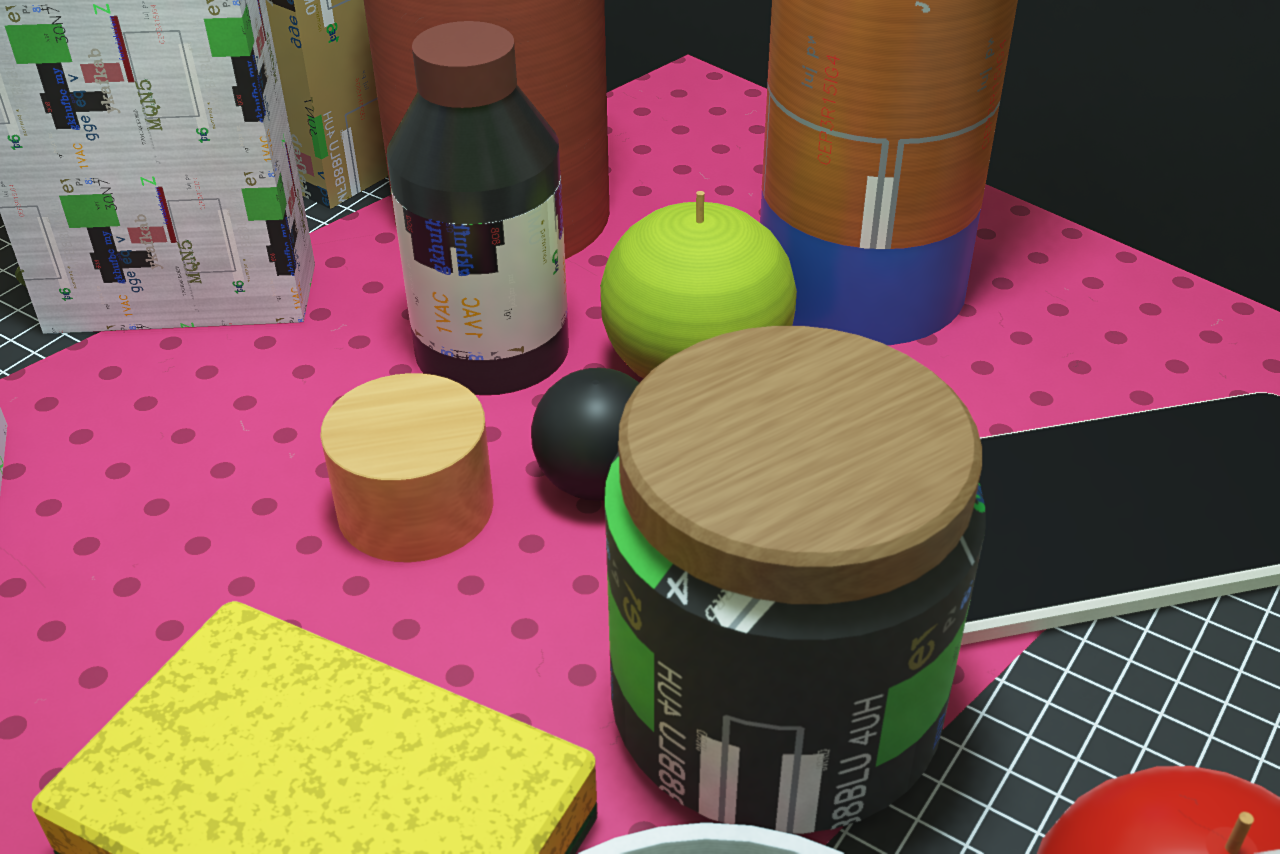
Quick one: depth of the ball at x=581, y=429 (cm)? Leave out the unit. -> 40.3
Quick one: depth of the jar at x=789, y=573 (cm)? Leave out the unit. -> 28.1
Quick one: depth of the spot at x=755, y=228 (cm)? Leave out the unit. -> 44.4
Quick one: depth of the cylinder at x=408, y=466 (cm)? Leave out the unit. -> 39.3
